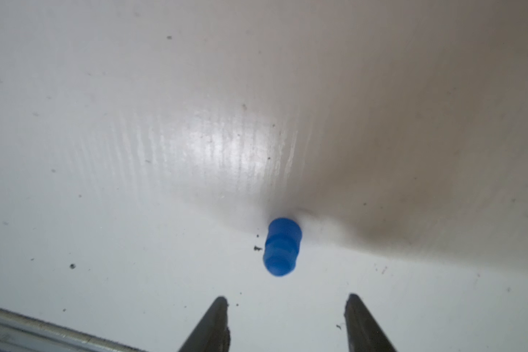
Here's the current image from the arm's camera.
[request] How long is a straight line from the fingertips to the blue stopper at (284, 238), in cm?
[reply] Looks like 2.7 cm.
